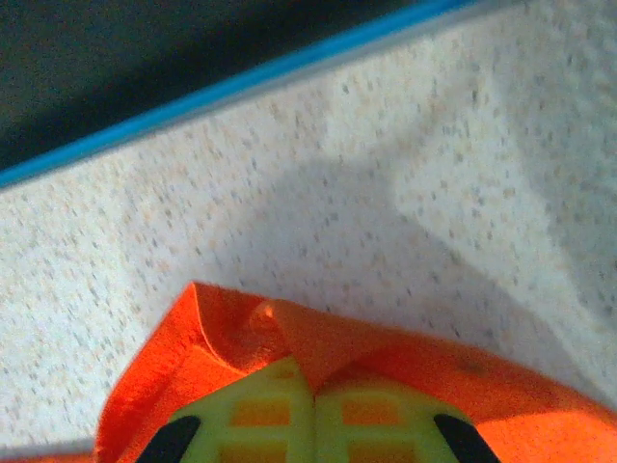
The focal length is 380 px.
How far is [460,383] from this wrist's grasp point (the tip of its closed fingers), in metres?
0.055

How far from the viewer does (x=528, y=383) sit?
0.409 ft

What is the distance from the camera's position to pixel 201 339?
0.169 m

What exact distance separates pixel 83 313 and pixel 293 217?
132 millimetres

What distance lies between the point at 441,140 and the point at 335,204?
5.2 cm

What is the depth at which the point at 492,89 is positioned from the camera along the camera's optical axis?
15.4cm

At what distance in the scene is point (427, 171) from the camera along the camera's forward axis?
0.515 feet

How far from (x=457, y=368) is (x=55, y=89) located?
240mm

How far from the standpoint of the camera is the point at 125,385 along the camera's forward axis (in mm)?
172

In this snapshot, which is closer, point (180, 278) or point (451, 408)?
point (451, 408)

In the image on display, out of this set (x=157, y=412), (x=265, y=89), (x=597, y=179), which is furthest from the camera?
(x=265, y=89)

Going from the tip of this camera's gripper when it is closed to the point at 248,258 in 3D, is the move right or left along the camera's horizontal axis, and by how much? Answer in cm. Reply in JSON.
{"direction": "left", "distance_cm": 3.0}

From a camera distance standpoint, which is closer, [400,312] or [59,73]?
[400,312]

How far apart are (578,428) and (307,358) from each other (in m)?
0.098

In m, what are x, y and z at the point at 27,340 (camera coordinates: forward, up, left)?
(0.216, -0.061, 0.164)

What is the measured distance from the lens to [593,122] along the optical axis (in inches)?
5.48

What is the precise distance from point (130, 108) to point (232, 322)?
152 mm

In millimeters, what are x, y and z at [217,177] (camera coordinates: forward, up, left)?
(193, 29, 47)

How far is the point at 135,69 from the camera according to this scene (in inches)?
7.87

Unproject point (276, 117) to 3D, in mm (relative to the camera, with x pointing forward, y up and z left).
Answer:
(188, 59, 17)

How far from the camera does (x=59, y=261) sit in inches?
8.68

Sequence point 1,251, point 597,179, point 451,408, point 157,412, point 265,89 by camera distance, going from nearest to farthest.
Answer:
point 451,408, point 597,179, point 157,412, point 265,89, point 1,251

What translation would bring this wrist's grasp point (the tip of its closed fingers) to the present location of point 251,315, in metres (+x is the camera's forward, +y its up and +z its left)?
(0.065, 0.001, 0.026)

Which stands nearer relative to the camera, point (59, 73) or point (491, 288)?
point (491, 288)

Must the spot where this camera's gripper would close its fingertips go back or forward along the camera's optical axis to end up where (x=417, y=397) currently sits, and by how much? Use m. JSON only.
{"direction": "back", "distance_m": 0.024}

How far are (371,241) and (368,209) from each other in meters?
0.014

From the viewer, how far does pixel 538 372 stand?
129 millimetres
